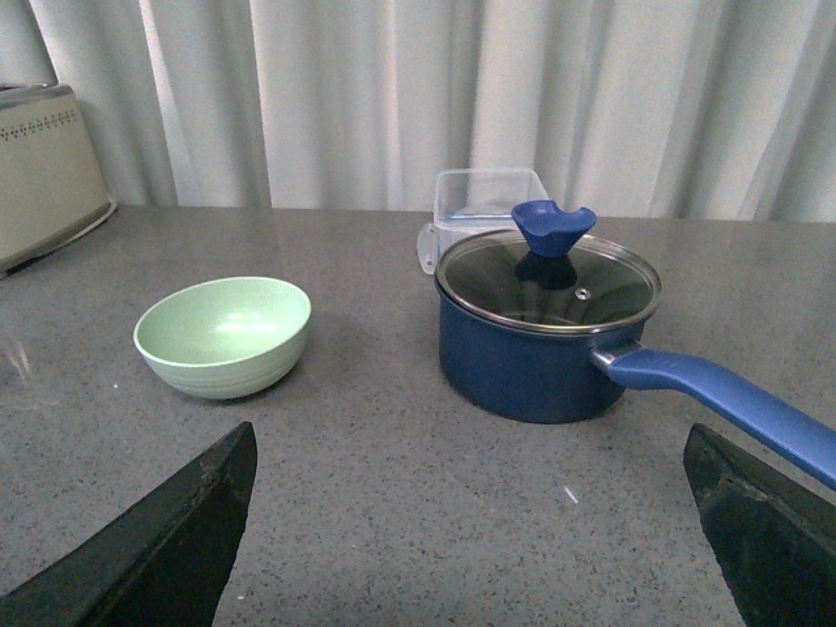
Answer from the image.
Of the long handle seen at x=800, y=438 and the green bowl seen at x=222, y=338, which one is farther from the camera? green bowl
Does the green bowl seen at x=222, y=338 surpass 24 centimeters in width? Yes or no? no
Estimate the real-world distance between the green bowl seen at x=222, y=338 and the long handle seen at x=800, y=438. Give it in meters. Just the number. 0.414
